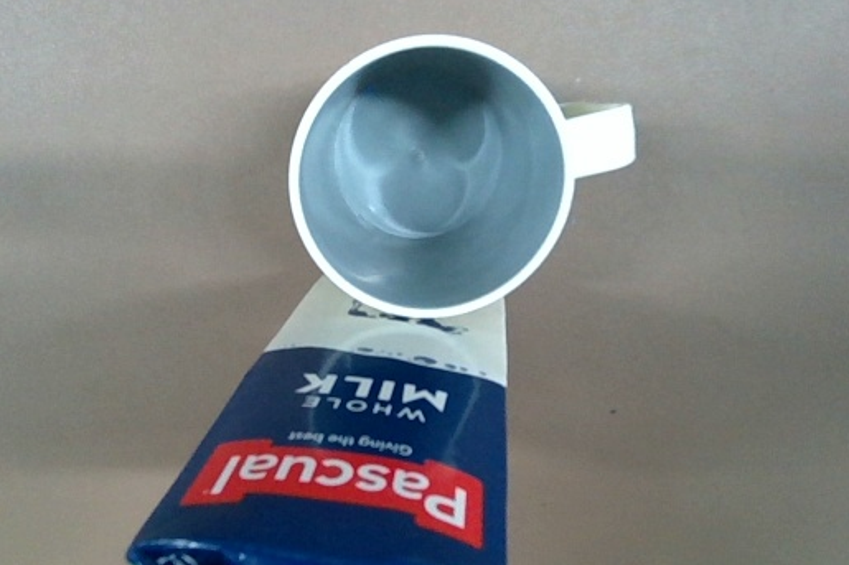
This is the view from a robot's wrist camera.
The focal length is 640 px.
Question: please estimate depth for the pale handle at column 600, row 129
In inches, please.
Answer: 7.7 in

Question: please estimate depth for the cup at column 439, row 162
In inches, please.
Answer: 10.7 in

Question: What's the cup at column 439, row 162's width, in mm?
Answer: 81 mm

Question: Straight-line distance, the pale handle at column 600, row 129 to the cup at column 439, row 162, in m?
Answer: 0.089 m

